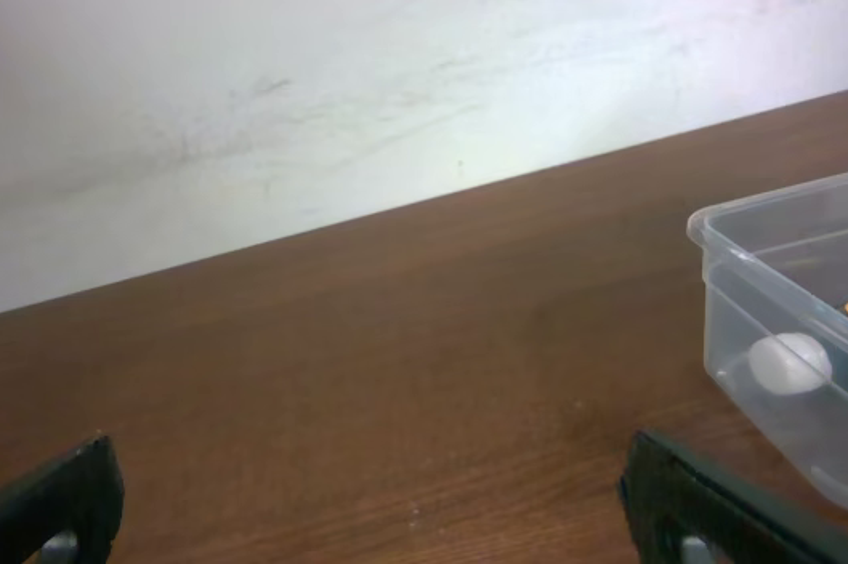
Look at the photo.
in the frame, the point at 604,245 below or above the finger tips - above
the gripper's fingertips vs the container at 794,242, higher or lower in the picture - lower
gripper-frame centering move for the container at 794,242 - right 229 millimeters, down 35 millimeters
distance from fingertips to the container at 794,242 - 301 millimeters
